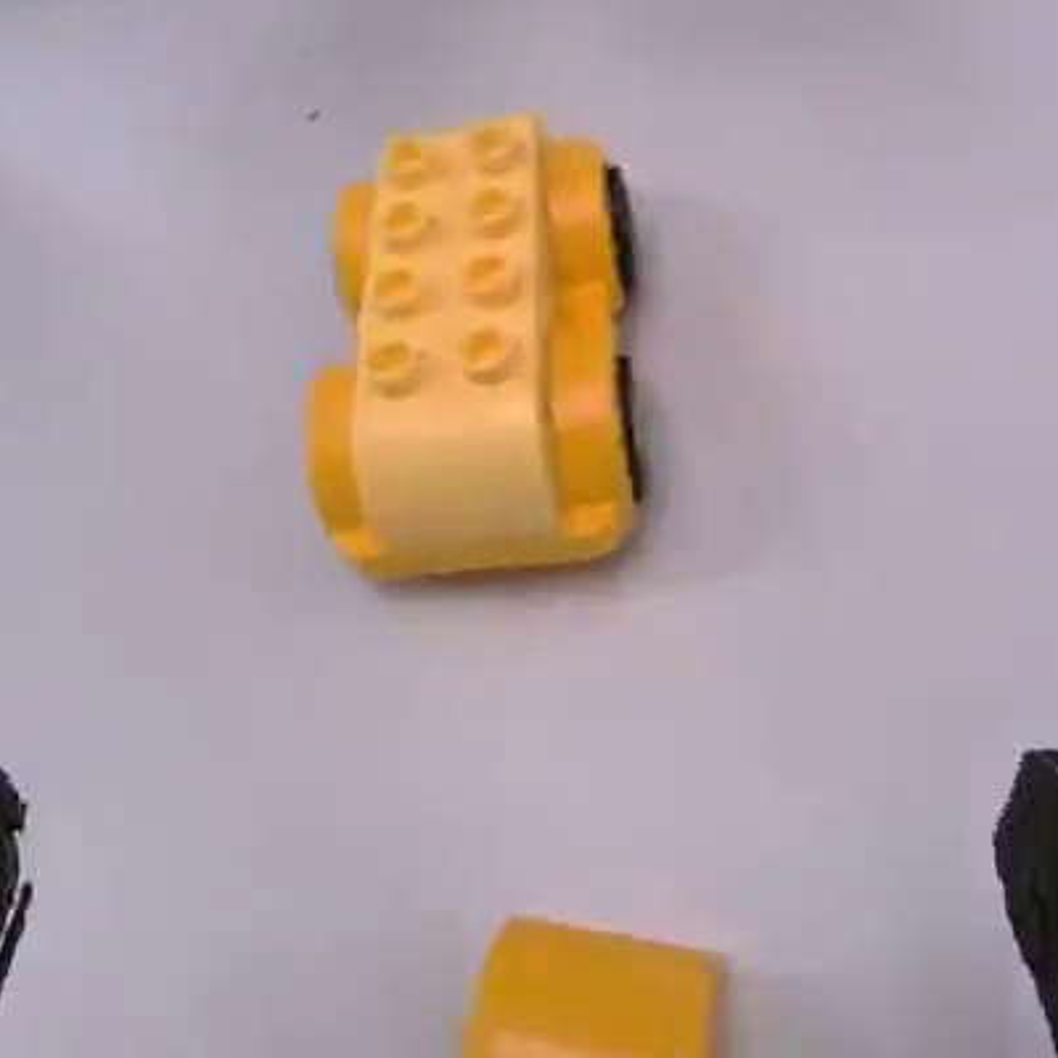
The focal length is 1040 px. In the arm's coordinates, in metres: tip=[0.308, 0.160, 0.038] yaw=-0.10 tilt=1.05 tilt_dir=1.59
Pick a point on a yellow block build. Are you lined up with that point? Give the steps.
Yellow block build: at (472, 443)
Going straight down, the gripper lands at: (612, 927)
Offset right in the image ≈ -0.015 m
Offset up in the image ≈ 0.069 m
Image right, in the arm's axes = (cos(yaw), sin(yaw)) = (cos(-0.10), sin(-0.10)) = (0.995, -0.100)
Image up, in the arm's axes = (-sin(yaw), cos(yaw)) = (0.100, 0.995)
Move = offset right * image right + offset up * image up = -0.015 * (0.995, -0.100) + 0.069 * (0.100, 0.995) = (-0.008, 0.070) m
Goal = tip + move = (0.308, 0.160) + (-0.008, 0.070) = (0.300, 0.230) m
Length of the move = sqrt((-0.008)^2 + 0.070^2) = 0.070 m
Lined up (within 0.02 m)? 0.070 >= 0.02, so no
